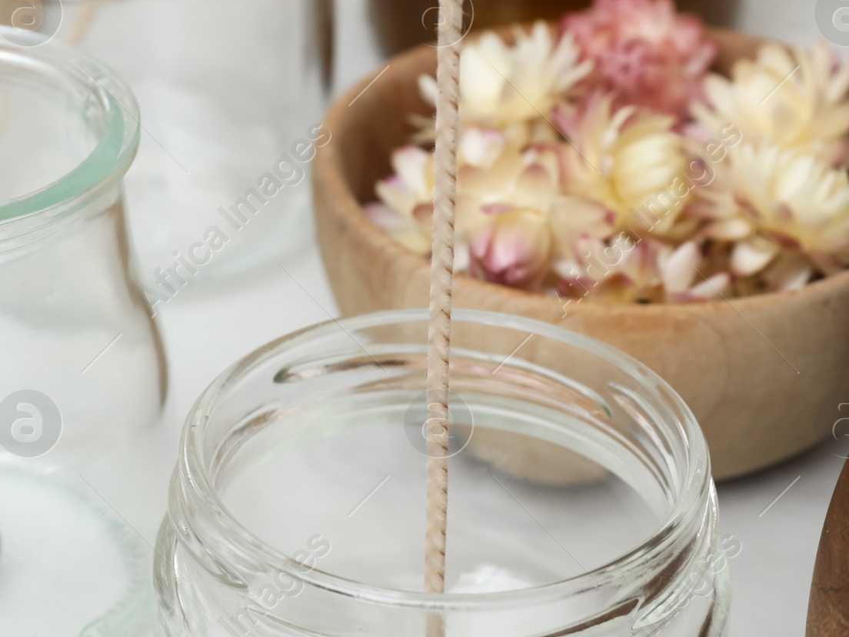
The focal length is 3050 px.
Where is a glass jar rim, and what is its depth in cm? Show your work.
Position in the image: (420, 599)
Opposite edges: (180, 451), (711, 474)
Span in pixels = sqrt((711 - 180)^2 + (474 - 451)^2) = 531 px
Physical span: about 6.8 cm
Depth = focal length * physical span / span in pixels = 3050 * 6.8 / 531 = 39.1 cm
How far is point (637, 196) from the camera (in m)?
0.447
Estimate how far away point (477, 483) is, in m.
0.439
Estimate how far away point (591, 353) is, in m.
0.414
